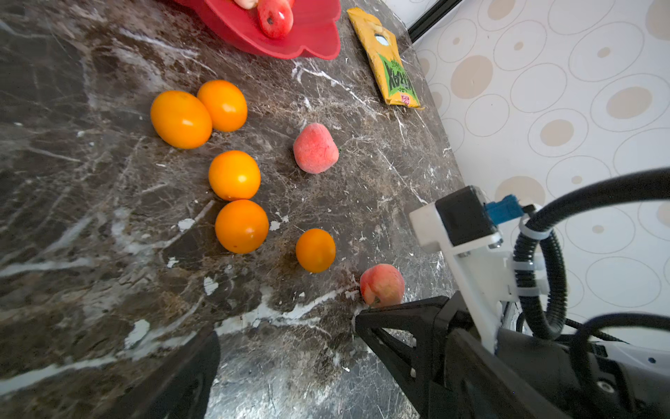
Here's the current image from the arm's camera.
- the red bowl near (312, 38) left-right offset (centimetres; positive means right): -2.0
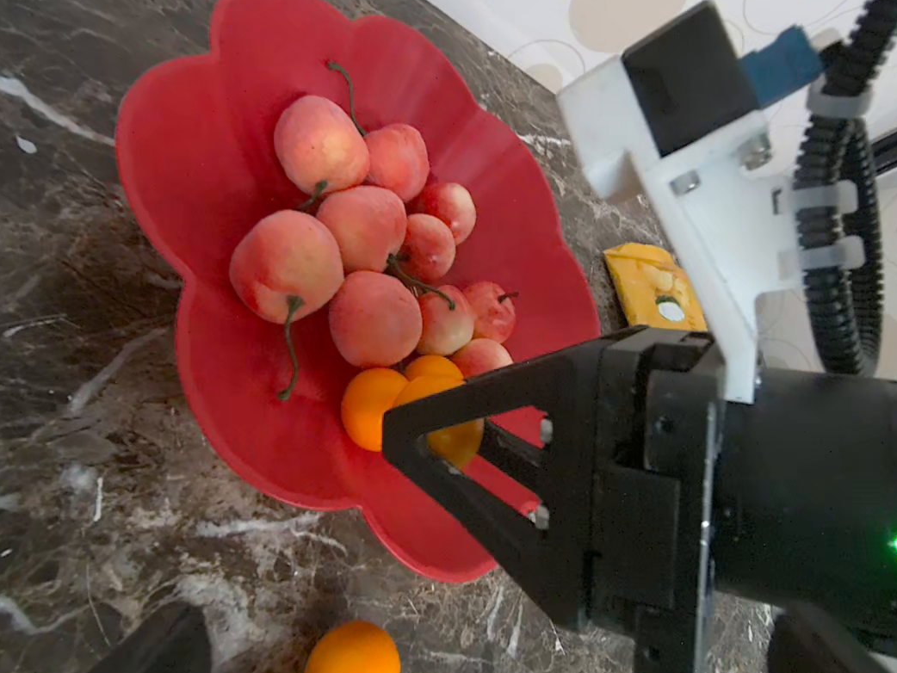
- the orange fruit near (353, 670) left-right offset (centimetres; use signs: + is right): -4.5
